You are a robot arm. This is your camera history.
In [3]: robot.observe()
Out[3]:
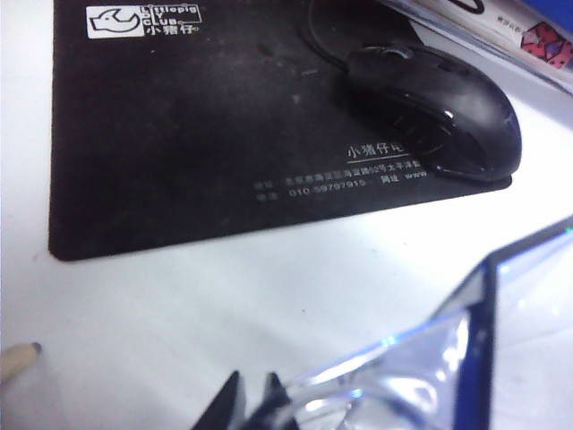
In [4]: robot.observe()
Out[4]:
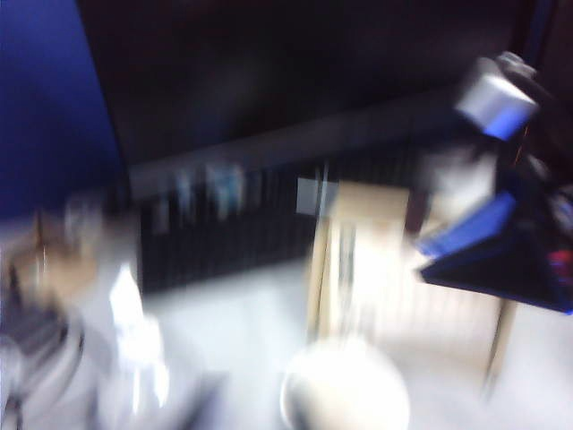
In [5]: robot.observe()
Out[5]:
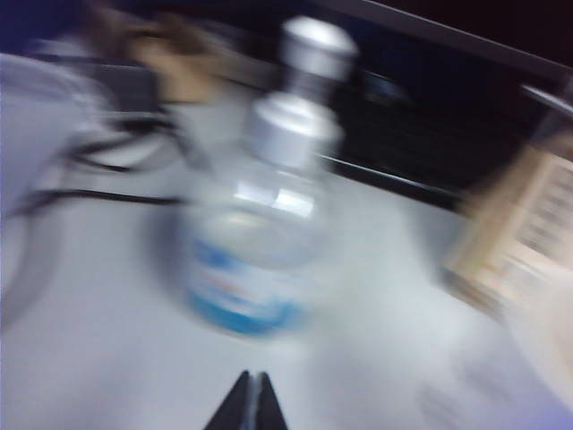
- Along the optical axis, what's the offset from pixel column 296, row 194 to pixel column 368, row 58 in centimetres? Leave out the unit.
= 32.0
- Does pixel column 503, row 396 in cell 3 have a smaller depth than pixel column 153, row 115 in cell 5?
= Yes.
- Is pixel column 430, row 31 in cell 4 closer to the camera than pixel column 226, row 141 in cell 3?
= No.
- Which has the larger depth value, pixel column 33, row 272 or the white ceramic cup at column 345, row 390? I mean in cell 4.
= pixel column 33, row 272
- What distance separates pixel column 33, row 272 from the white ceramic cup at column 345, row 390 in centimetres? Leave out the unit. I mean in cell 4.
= 40.9
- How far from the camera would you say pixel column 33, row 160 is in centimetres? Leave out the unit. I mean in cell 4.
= 60.9
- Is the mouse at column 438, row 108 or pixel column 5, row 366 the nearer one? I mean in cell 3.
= pixel column 5, row 366
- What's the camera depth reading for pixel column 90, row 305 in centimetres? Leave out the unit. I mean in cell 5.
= 23.4
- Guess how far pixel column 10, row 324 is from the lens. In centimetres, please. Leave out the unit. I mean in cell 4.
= 42.6
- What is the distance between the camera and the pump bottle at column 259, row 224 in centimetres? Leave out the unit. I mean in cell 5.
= 20.1
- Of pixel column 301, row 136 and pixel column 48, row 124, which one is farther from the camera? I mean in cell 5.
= pixel column 48, row 124
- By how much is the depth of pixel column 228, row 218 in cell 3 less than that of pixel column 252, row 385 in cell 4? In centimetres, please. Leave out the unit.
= 21.5
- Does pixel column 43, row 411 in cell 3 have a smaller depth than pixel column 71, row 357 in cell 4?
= Yes.
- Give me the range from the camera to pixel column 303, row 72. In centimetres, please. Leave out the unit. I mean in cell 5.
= 17.6
